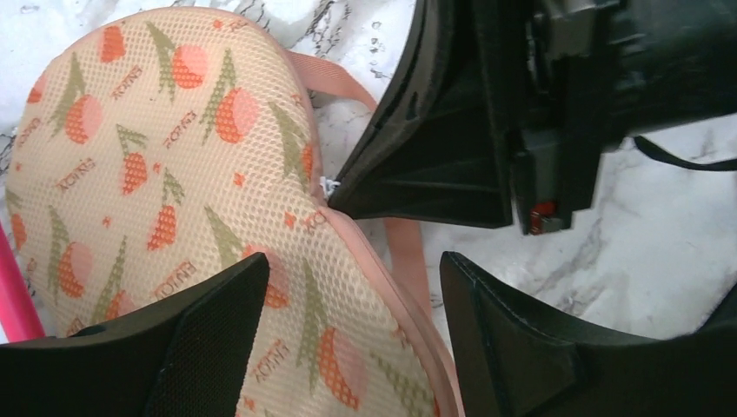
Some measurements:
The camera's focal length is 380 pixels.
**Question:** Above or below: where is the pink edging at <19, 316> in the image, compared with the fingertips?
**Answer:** Below

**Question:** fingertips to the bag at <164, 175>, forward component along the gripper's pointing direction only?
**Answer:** 0.049 meters

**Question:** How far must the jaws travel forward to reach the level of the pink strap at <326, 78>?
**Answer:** 0.129 meters

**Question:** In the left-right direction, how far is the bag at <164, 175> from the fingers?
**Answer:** 0.092 meters left

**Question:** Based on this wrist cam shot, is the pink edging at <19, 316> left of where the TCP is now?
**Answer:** Yep

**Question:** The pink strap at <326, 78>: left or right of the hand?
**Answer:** Left

